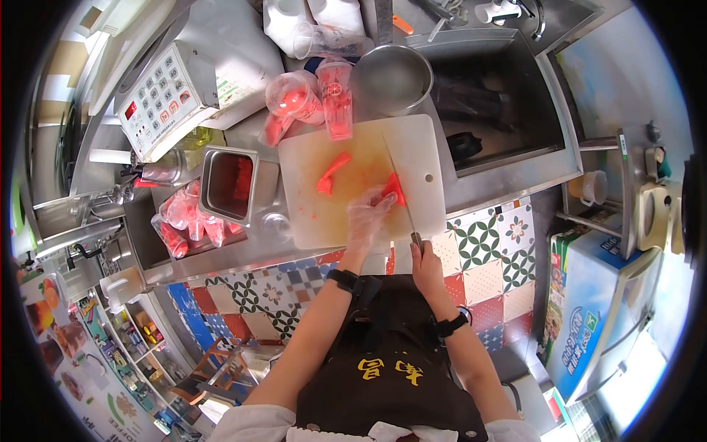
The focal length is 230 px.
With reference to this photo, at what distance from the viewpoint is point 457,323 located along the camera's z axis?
37.4 cm

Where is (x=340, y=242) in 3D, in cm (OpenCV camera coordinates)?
(-4.2, 7.6, 57.3)

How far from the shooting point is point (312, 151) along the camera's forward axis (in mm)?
530

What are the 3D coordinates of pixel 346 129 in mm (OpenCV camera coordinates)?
(-22, -179, 468)

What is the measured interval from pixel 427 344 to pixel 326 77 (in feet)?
2.032

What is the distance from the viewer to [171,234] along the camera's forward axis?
0.670m

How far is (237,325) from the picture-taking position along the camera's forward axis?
1.897 metres

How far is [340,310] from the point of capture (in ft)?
1.270

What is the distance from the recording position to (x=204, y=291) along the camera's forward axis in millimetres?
1916

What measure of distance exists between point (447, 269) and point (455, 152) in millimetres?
997

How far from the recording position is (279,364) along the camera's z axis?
0.276m

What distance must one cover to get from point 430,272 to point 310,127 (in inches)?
18.12

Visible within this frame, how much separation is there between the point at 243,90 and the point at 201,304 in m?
2.589

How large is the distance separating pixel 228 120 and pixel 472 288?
167.4 cm

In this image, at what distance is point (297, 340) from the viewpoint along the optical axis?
0.323 meters

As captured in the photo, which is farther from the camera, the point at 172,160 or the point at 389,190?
the point at 172,160

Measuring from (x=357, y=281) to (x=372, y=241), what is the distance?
8.5 centimetres

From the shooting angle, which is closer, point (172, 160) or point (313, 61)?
point (313, 61)

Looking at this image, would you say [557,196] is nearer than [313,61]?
No

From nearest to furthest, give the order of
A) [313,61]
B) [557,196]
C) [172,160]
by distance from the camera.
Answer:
[313,61]
[172,160]
[557,196]

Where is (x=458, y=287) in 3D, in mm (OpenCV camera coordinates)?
(717, 526, 1421)

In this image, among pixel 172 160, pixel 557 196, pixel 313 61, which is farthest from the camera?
pixel 557 196

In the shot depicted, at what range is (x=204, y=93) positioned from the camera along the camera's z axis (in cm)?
22.8
